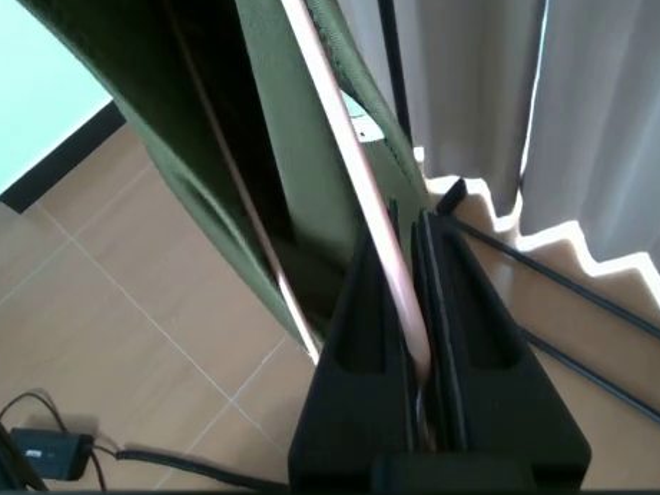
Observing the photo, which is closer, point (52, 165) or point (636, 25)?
point (636, 25)

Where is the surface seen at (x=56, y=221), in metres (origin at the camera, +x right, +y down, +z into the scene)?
(-0.918, -0.090, 1.660)

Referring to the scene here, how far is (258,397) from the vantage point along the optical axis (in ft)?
3.743

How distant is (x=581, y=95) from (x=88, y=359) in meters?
1.353

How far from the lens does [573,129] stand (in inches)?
31.60

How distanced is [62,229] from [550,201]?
59.68 inches

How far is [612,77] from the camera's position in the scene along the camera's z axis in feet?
2.282

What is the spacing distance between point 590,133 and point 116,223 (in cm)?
139.5

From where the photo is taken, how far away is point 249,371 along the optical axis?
46.46 inches

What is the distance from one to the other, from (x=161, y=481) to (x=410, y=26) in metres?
1.128

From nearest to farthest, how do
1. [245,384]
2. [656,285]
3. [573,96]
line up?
[573,96], [656,285], [245,384]

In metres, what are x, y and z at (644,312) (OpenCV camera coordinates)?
(0.693, 0.144, 0.964)

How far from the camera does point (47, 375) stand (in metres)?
1.346

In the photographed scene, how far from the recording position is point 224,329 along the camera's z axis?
126.1 cm

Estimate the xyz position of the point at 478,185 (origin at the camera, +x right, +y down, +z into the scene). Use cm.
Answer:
(39.8, -16.5, 121.5)

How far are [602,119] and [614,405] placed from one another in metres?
0.572

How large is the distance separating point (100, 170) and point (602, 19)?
5.340 feet

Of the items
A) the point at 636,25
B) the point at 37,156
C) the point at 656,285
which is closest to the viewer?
the point at 636,25

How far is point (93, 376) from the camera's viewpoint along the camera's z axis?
4.270 feet

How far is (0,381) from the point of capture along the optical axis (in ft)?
4.526

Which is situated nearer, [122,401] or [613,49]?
[613,49]

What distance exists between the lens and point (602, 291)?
1.014m

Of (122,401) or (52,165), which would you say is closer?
(122,401)
